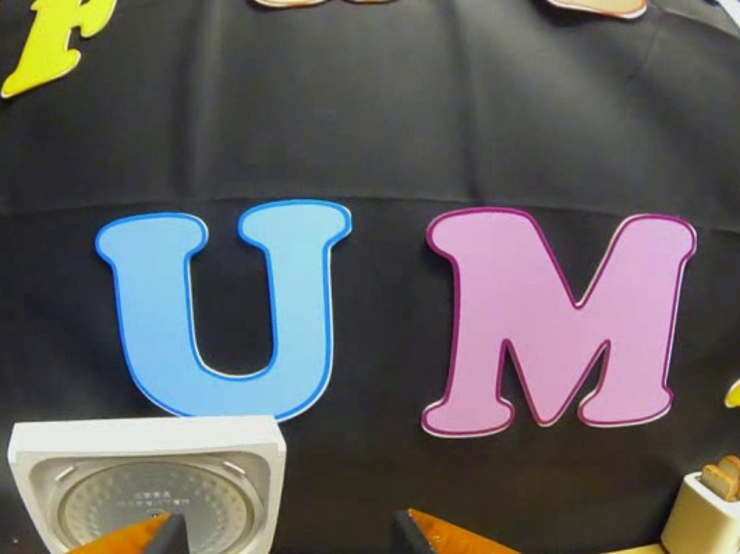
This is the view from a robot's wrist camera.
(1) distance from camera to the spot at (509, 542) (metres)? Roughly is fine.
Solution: Estimated at 0.56 m.
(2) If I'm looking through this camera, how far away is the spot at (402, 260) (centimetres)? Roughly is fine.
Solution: That's 50 cm.
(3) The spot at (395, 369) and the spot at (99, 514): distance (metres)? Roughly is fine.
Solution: My estimate is 0.37 m.
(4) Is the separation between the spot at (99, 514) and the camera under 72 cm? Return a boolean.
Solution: true
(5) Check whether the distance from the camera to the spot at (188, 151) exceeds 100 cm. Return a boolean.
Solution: false
